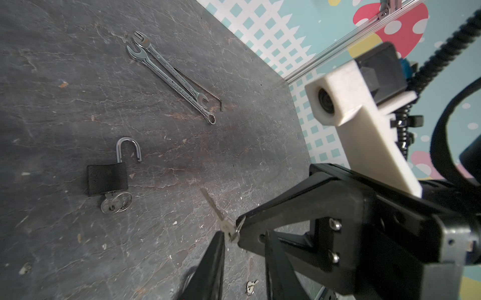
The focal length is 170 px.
(1) To line the dark padlock at (107, 177) up vertically with the small key at (249, 286) in the picture, must the dark padlock at (107, 177) slide to the right?
a) no
b) yes
Solution: b)
(2) If a robot asked for the item further left, in the camera's view, chose wrongly, which did it take, the dark padlock at (107, 177) or the small key at (249, 286)?
a) the small key
b) the dark padlock
Solution: a)
(3) If a sonar at the camera pinged, whose echo would come back last, the thin metal rod at (177, 70) or the dark padlock at (107, 177)?
a) the dark padlock
b) the thin metal rod
Solution: b)
(4) If the dark padlock at (107, 177) were put where the thin metal rod at (177, 70) is and the thin metal rod at (177, 70) where the dark padlock at (107, 177) is, would the thin metal rod at (177, 70) be moving away from the camera?
a) yes
b) no
Solution: b)
